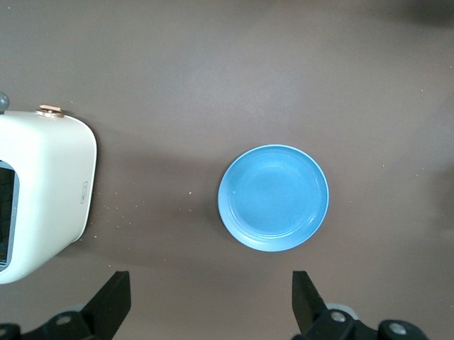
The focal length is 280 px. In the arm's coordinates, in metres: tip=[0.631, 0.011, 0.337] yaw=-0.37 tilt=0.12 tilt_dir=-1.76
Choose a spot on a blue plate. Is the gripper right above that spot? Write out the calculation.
Blue plate: pixel (273, 196)
Spot straight below the gripper: (219, 168)
Gap right in the image ≈ 0.097 m
Gap up in the image ≈ -0.055 m
Image right, in the arm's axes = (cos(yaw), sin(yaw)) = (cos(-0.37), sin(-0.37)) = (0.932, -0.362)
Image up, in the arm's axes = (-sin(yaw), cos(yaw)) = (0.362, 0.932)
Move = gap right × image right + gap up × image up = 0.097 × (0.932, -0.362) + (-0.055) × (0.362, 0.932) = (0.070, -0.086) m
Goal = tip + move = (0.631, 0.011) + (0.070, -0.086) = (0.701, -0.075) m
Distance to move = √(0.070² + (-0.086)²) = 0.111 m
Lined up (within 0.02 m)? 0.111 ≥ 0.02, so no
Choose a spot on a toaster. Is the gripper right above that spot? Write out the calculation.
Toaster: pixel (47, 146)
Spot straight below the gripper: (219, 168)
Gap right in the image ≈ -0.214 m
Gap up in the image ≈ 0.062 m
Image right, in the arm's axes = (cos(yaw), sin(yaw)) = (cos(-0.37), sin(-0.37)) = (0.932, -0.362)
Image up, in the arm's axes = (-sin(yaw), cos(yaw)) = (0.362, 0.932)
Move = gap right × image right + gap up × image up = -0.214 × (0.932, -0.362) + 0.062 × (0.362, 0.932) = (-0.177, 0.135) m
Goal = tip + move = (0.631, 0.011) + (-0.177, 0.135) = (0.454, 0.146) m
Distance to move = √((-0.177)² + 0.135²) = 0.223 m
Lined up (within 0.02 m)? 0.223 ≥ 0.02, so no
